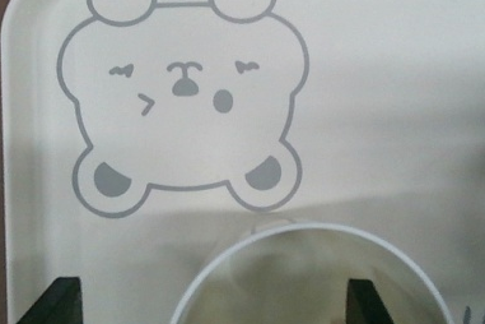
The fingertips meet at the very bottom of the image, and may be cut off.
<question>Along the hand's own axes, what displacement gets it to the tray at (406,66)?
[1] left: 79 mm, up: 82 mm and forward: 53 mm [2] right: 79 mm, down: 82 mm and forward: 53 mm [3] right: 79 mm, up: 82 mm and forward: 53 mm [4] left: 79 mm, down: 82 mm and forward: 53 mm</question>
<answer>3</answer>
